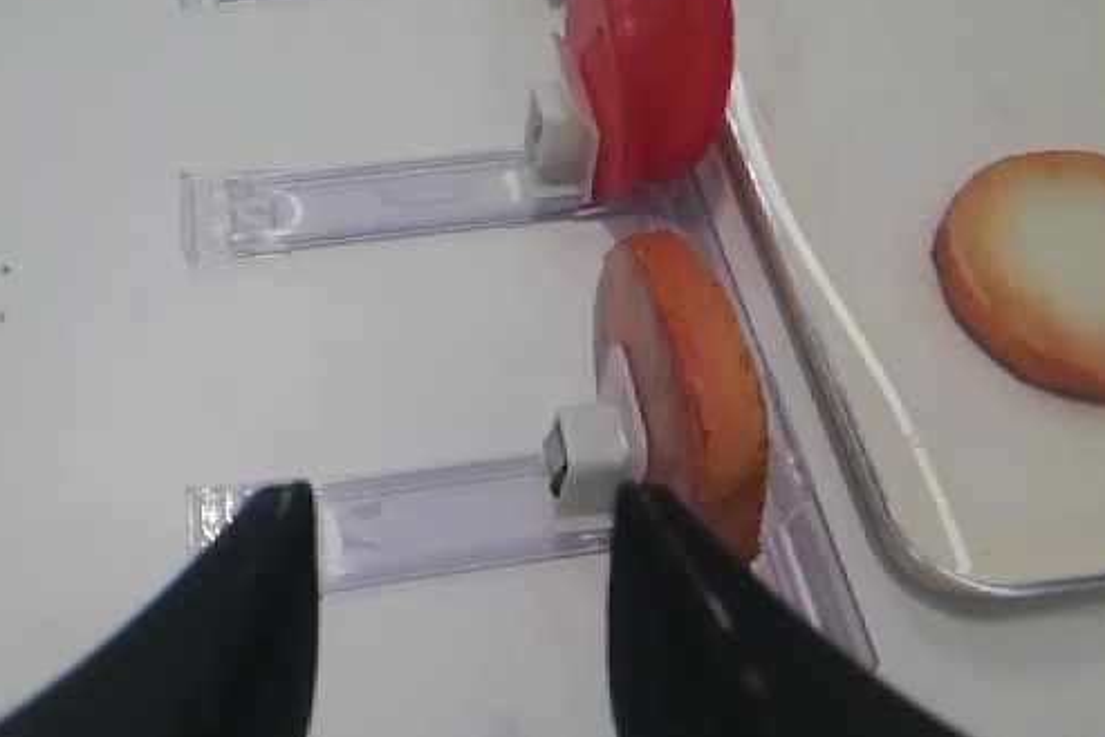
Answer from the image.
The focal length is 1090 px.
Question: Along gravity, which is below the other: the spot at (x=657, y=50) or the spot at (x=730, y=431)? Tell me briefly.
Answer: Of the spot at (x=657, y=50) and the spot at (x=730, y=431), the spot at (x=657, y=50) is lower.

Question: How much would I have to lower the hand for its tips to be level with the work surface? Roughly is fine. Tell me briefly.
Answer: The fingertips are 20cm off the work surface.

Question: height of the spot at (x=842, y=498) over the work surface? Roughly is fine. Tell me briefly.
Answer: The spot at (x=842, y=498) is 0cm above the work surface.

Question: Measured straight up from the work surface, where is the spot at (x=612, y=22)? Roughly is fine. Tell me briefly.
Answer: The spot at (x=612, y=22) is 8cm above the work surface.

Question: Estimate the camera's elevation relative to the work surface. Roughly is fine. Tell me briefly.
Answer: The lens's height over the work surface is 31cm.

